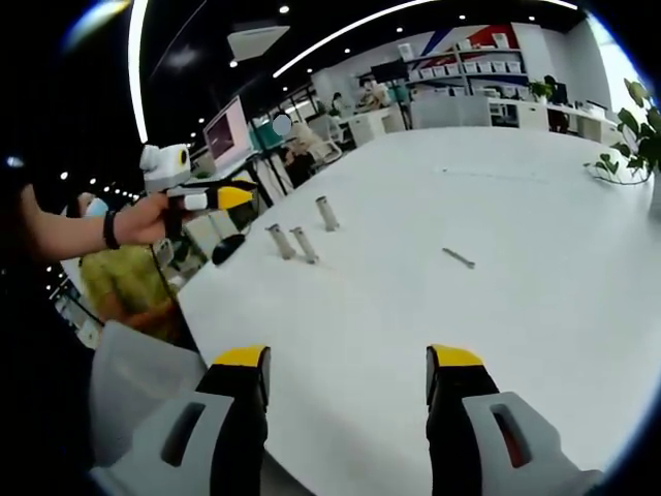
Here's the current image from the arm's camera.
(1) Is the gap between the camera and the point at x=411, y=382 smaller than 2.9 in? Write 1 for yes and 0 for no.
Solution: 0
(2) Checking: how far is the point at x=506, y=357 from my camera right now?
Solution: 5.3 in
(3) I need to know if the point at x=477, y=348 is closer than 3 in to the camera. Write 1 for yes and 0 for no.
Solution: 0
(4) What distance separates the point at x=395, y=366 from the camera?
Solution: 6.9 in
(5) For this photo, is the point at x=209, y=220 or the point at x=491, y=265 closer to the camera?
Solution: the point at x=491, y=265
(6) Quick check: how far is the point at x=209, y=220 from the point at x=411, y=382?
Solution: 85.3 in
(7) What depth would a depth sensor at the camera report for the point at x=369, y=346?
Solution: 7.9 in
